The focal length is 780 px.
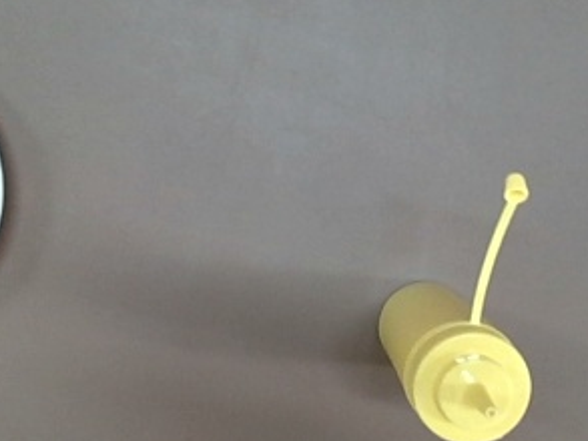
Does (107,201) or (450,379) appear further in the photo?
(107,201)

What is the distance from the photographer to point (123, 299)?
1.851 ft

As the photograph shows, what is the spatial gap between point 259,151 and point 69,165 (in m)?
0.138

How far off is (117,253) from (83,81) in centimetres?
12.5

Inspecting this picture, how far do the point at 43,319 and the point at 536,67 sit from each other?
39.6 centimetres

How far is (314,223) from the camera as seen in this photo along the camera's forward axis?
0.560 metres

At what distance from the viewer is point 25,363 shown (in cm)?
56.9

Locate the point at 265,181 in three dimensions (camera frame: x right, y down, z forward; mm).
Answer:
(-21, -27, 558)

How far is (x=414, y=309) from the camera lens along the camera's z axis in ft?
1.615

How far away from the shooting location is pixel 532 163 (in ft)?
1.828

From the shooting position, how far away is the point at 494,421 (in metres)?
0.392

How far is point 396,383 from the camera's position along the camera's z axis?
0.570 m

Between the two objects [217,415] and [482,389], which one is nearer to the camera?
[482,389]

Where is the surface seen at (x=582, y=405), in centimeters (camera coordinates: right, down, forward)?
(21.1, 13.7, 57.2)

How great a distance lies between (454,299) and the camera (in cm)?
51.2

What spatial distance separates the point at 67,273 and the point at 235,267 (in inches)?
4.91

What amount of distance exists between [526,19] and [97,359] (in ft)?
1.278

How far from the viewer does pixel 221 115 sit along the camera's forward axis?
0.554 metres

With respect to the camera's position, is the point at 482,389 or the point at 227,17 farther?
the point at 227,17

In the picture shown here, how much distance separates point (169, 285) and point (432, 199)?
19.9 centimetres

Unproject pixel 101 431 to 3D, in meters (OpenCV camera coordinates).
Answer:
(-0.147, 0.161, 0.573)
